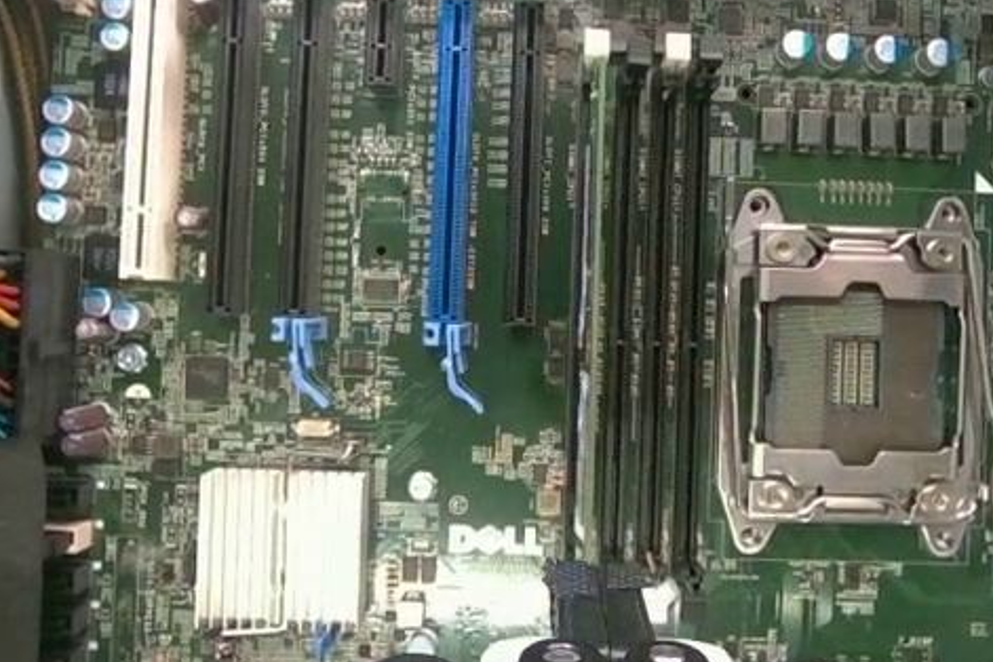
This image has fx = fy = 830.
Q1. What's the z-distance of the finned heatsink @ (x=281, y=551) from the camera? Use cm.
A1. 22.5 centimeters

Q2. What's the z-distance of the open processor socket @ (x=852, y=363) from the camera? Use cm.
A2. 23.8 centimeters

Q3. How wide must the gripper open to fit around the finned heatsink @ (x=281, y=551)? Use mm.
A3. 45 millimeters

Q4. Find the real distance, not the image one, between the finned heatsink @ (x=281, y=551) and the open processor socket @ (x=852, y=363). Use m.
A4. 0.168 meters

